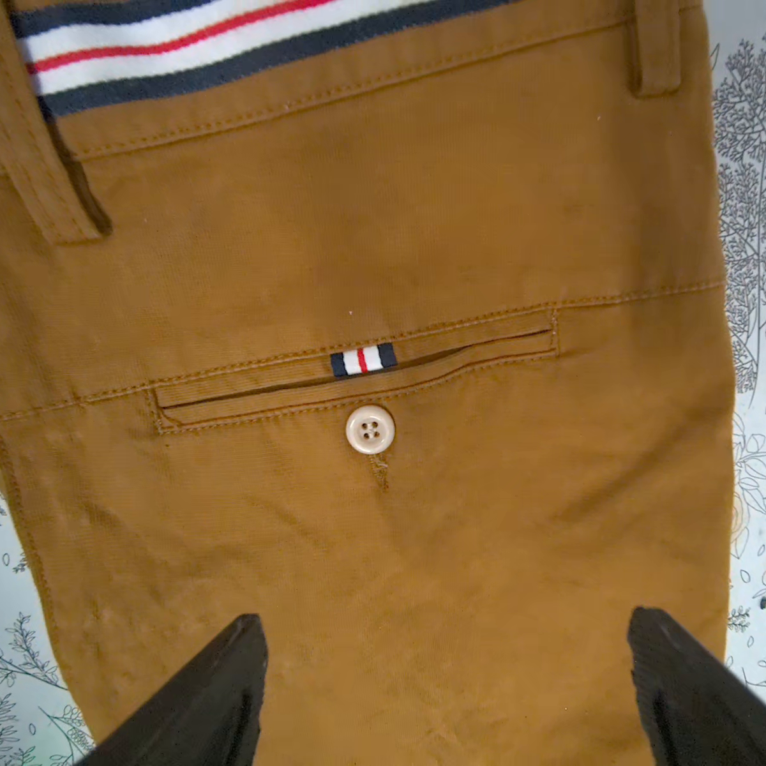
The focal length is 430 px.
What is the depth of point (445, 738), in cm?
18.5
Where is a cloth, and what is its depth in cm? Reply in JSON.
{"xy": [433, 189], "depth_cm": 13.5}
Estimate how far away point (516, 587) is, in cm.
17.3
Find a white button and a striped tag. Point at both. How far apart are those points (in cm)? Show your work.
White button: at (369, 424), depth ≈ 15.0 cm
Striped tag: at (374, 357), depth ≈ 14.7 cm
Offset in the image plane ≈ 2.2 cm
Depth offset = 15.0 - 14.7 = 0.3 cm
Distance = √(offset in the image plane² + depth offset²) = √(2.2² + 0.3²) = 2.2 cm
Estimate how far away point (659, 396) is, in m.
0.160
